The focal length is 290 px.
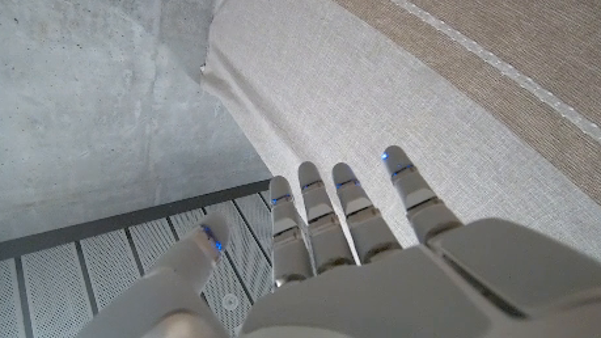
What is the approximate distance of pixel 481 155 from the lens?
0.48m

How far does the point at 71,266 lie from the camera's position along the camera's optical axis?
112.2 centimetres

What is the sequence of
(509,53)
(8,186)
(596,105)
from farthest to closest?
(8,186)
(509,53)
(596,105)

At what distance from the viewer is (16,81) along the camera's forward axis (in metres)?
0.81

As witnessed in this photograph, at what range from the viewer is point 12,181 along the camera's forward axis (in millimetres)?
956

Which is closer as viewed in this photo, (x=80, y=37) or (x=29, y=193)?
(x=80, y=37)

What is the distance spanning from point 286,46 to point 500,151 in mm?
531

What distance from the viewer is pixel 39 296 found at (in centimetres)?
100.9

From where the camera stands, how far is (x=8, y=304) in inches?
37.55

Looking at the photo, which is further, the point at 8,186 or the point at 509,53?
the point at 8,186

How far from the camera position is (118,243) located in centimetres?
126.1

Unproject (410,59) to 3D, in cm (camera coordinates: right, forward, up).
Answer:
(19.2, 54.7, 17.5)

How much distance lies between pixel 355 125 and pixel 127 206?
3.992ft

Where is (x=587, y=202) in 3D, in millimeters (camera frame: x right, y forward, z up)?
(366, 400, -42)

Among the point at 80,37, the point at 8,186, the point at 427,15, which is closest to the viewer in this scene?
the point at 427,15

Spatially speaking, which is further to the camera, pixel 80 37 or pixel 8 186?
pixel 8 186

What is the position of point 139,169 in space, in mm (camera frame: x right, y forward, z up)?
(-727, 1263, -5)

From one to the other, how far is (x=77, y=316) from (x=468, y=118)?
1.37 m

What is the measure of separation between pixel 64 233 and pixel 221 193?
76.8cm

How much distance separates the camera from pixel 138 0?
0.88 metres

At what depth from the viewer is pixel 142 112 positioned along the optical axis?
110.5 cm

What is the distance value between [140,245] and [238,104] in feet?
2.69

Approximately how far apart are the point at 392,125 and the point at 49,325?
130.8 cm
